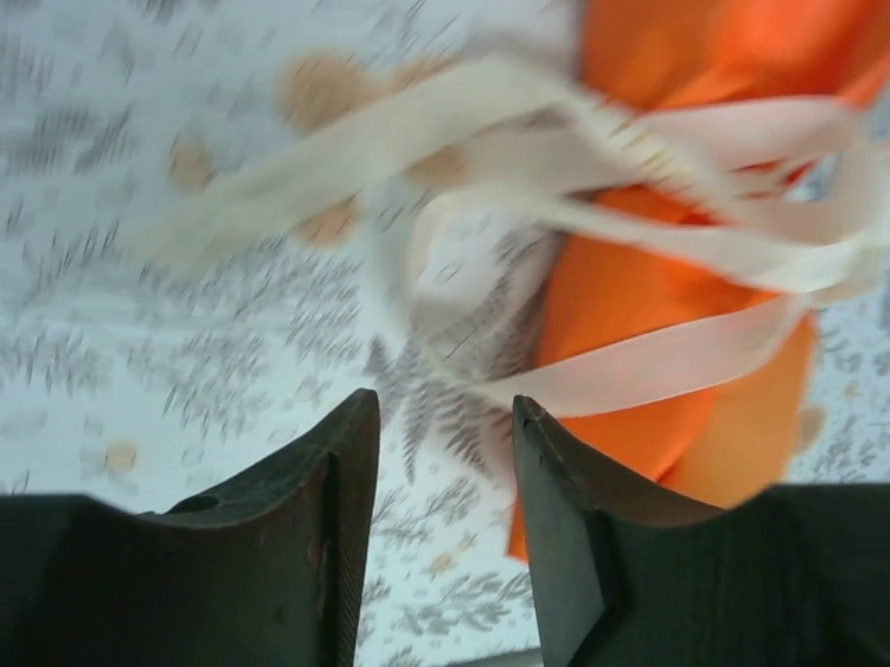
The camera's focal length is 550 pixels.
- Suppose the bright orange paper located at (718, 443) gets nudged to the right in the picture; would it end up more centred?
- No.
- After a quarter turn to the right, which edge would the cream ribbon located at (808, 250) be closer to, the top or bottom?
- Bottom.
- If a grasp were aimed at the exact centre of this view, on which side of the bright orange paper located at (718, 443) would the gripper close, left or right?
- Left.
